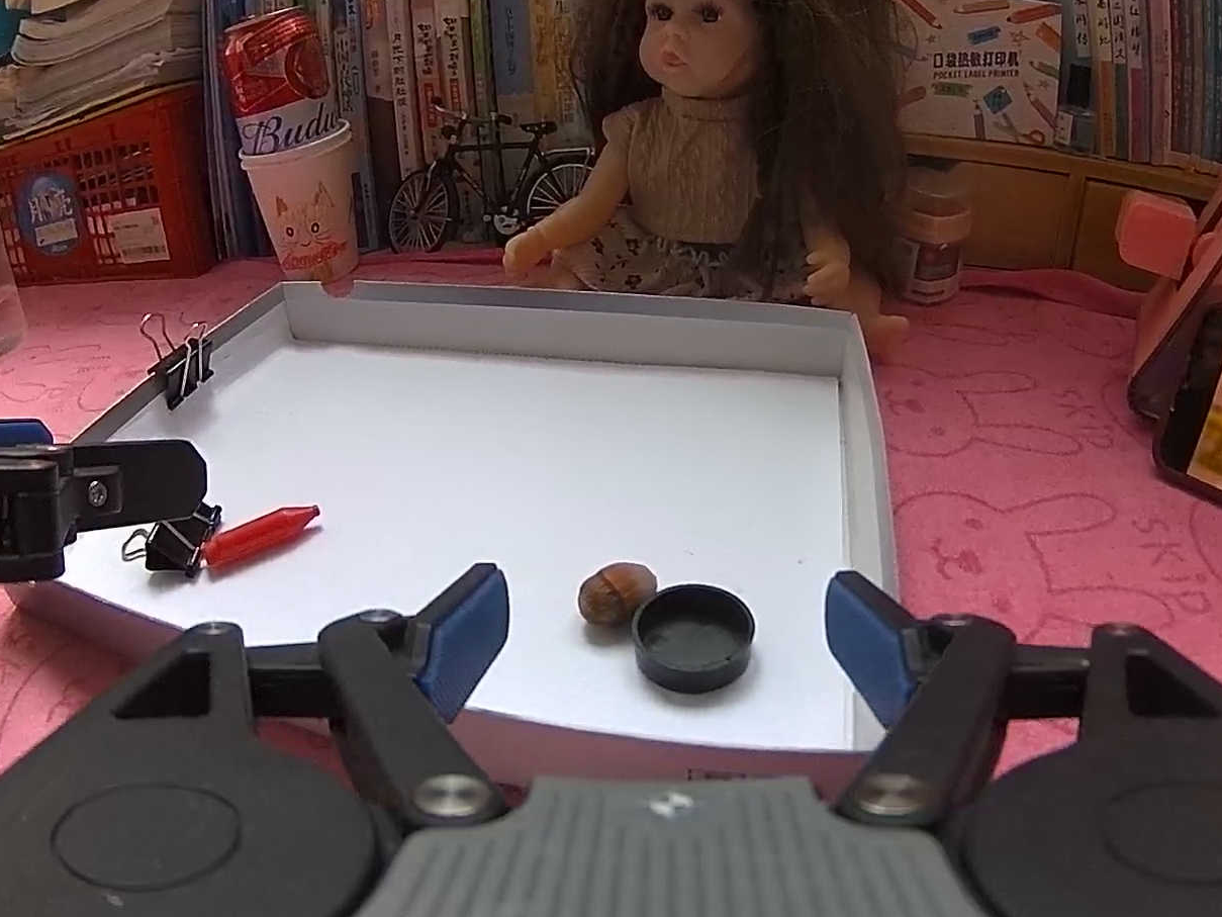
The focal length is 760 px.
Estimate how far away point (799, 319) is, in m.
0.34
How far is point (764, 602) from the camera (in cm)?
22.7
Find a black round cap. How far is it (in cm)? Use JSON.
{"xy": [691, 632], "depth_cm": 20.9}
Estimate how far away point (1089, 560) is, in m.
0.24
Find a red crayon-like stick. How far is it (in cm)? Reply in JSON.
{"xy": [270, 532], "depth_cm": 23.5}
